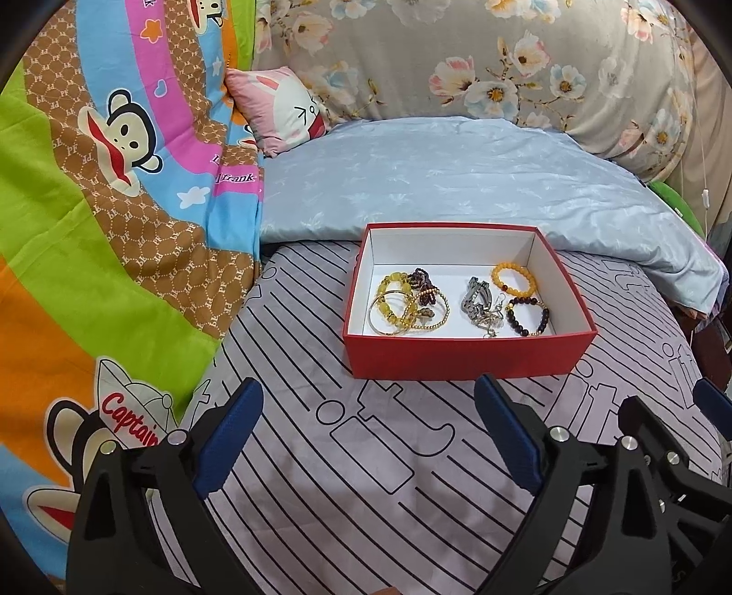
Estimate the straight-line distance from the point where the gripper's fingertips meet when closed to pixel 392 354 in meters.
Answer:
0.098

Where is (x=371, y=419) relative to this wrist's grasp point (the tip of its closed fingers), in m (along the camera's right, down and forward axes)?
(0.005, 0.072, 0.100)

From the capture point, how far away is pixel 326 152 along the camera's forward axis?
71.2 centimetres

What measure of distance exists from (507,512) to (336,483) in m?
0.141

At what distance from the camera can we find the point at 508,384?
0.770ft

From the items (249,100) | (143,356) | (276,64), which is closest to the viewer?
(143,356)

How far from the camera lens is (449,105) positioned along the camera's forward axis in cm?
87.6

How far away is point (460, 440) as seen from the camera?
0.675 feet

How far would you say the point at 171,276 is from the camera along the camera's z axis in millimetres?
337

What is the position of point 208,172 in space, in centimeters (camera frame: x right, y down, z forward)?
(-30.6, -24.3, 44.6)

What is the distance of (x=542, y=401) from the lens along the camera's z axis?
0.703ft

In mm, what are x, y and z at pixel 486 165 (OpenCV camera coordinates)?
(286, -314, 577)

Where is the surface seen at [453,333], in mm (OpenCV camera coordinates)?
(92, 38, 289)

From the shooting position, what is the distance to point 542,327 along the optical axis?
0.271 m

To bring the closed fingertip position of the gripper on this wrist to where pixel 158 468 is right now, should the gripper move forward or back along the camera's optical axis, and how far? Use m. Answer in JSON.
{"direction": "back", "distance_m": 0.081}

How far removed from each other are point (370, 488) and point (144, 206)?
45.0cm

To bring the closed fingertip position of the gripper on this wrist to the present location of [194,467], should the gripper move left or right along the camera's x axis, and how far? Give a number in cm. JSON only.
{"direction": "left", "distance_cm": 4.8}

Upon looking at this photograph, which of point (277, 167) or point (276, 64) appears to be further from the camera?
point (276, 64)

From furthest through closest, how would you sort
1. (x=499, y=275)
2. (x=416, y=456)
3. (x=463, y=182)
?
(x=463, y=182)
(x=499, y=275)
(x=416, y=456)

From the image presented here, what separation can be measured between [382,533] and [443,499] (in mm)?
54

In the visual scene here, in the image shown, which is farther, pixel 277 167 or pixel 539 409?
pixel 277 167

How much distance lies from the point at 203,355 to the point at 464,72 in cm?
115.3

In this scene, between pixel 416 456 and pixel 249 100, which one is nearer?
pixel 416 456

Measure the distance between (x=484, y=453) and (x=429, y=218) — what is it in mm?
325

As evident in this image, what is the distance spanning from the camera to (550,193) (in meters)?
0.466

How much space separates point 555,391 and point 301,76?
1222 millimetres

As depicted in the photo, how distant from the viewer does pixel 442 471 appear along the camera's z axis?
0.189m
